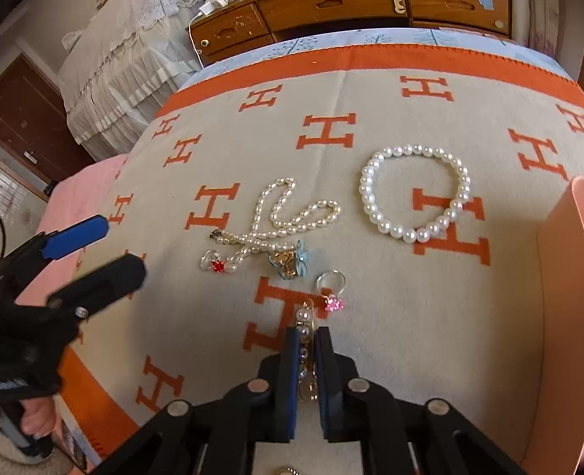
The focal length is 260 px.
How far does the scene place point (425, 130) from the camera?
16.5 cm

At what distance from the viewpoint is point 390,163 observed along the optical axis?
0.161 meters

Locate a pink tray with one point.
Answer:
(568,314)

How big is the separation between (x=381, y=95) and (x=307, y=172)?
108mm

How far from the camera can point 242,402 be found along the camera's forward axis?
65 millimetres

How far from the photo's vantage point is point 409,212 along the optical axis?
14.1 cm

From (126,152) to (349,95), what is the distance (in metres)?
1.802

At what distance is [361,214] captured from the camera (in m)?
0.152

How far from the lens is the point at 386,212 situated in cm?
14.6

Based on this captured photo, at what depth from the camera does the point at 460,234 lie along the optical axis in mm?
123

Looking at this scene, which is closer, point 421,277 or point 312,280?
point 421,277

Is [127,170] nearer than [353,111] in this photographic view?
No

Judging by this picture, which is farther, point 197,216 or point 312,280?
point 197,216

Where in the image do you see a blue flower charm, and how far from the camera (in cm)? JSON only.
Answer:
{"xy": [290, 264], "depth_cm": 13.8}

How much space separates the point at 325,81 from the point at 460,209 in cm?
19.5

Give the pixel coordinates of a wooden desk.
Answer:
[347,4]

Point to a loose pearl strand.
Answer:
[287, 220]

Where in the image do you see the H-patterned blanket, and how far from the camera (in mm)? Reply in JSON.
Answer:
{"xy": [395, 296], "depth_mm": 123}

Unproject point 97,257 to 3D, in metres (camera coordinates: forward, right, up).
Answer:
(0.260, -0.246, -0.016)

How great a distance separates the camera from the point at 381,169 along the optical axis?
16.2cm

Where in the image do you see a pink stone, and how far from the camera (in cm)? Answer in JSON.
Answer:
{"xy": [330, 293], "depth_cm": 13.6}

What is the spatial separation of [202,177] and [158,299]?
0.115 m

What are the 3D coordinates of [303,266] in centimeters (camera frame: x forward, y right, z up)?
(14.4, 0.6, -1.6)
